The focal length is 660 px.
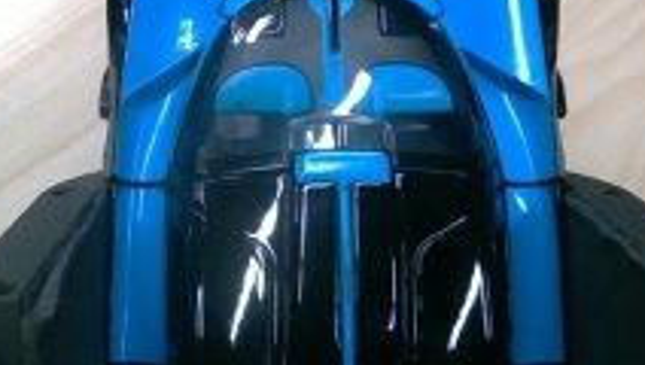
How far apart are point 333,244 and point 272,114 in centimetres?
1.9

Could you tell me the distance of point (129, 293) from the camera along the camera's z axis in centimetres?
8.2

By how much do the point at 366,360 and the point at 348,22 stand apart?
1.71 inches

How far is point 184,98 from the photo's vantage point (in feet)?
0.28

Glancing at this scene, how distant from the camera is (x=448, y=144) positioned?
3.37 inches

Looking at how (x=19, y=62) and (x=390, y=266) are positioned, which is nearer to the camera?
(x=390, y=266)

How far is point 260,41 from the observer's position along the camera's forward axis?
87 millimetres

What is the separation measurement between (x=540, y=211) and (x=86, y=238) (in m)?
0.06

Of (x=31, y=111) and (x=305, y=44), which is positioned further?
(x=31, y=111)

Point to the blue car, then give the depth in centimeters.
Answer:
(336,187), 8.1 centimeters

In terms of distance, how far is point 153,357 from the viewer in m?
0.08

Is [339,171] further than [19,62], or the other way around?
[19,62]

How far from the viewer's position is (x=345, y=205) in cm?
8.1

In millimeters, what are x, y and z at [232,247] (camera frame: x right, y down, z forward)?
(-11, 8, 82)

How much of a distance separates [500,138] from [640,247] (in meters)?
0.02

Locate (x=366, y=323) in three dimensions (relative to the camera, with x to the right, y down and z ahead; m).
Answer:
(0.005, 0.017, 0.079)

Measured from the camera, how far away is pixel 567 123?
24.9cm

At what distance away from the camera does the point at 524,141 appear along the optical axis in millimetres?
87
